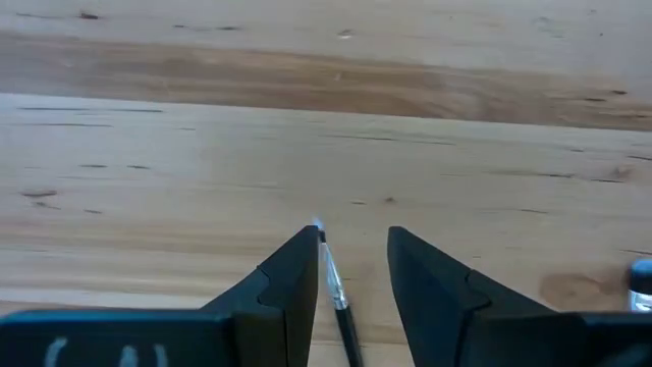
Question: How far would I have to move to get from the surface at [347, 60] to the surface at [431, 268] in a straight line?
a. 2.6 inches b. 10.6 inches c. 6.6 inches d. 4.2 inches
Answer: a

Question: How far would I have to move to get from the surface at [311, 172] to the surface at [49, 182] in a straight line?
a. 1.4 inches b. 2.4 inches c. 0.9 inches d. 3.9 inches
Answer: d

Question: How far would I have to move to get from the surface at [451, 275] to the surface at [148, 46] in a straight line?
a. 7.8 inches b. 4.3 inches
Answer: b

Question: Order the surface at [347, 60] and the surface at [451, 275] by distance to the camera: which is closest?
a. the surface at [347, 60] b. the surface at [451, 275]
Answer: b

Question: Guess how far the surface at [49, 182] is from the lens.
a. 1.5 inches b. 2.2 inches c. 3.3 inches d. 4.8 inches
Answer: d

Question: is the camera less than 7 inches away from the surface at [431, 268]
a. No b. Yes
Answer: b

